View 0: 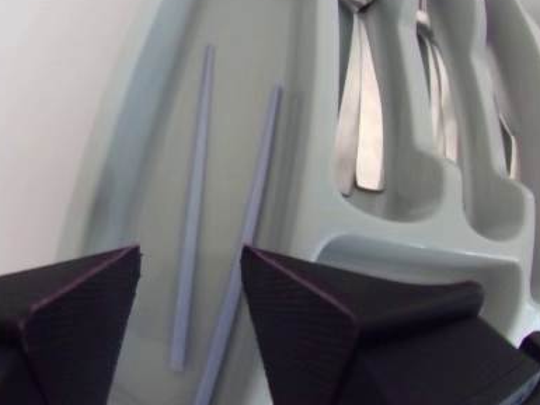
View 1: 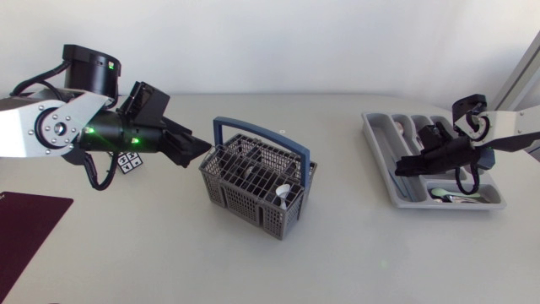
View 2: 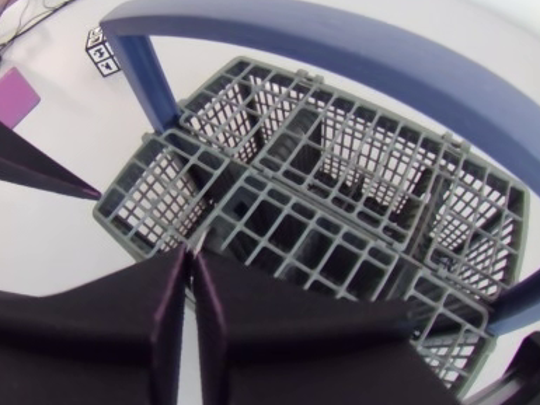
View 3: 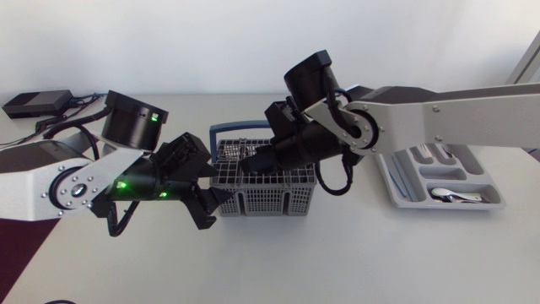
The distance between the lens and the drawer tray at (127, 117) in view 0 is eleven centimetres.
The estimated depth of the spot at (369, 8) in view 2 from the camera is forty-one centimetres.
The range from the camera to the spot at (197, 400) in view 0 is thirteen centimetres.
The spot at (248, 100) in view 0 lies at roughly seventeen centimetres from the camera.
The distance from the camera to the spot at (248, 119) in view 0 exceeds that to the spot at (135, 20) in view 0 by five centimetres.
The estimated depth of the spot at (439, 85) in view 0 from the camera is nineteen centimetres.
